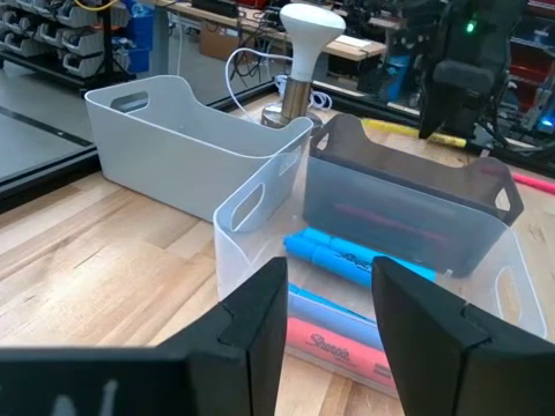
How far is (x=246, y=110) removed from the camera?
651mm

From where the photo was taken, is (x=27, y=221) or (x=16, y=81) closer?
(x=27, y=221)

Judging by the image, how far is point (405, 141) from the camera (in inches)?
25.79

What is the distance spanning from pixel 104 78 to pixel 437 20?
3.230 metres

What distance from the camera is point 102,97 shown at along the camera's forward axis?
0.367 meters

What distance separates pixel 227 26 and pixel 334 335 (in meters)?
2.229

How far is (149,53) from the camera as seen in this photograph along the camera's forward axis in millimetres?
3272

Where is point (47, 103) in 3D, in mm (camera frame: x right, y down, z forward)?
(-1611, -736, 2715)

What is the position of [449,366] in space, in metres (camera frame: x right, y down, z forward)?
(0.030, 0.027, 0.062)

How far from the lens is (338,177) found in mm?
330

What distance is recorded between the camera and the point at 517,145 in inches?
26.44

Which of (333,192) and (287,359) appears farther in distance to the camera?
(333,192)

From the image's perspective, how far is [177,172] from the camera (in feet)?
1.103

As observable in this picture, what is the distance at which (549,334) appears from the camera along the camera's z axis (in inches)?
11.92

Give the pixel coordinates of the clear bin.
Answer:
[261, 214]

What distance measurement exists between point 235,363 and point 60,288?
0.845 ft

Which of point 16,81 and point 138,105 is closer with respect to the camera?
point 138,105

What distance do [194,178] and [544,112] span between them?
14.063 feet
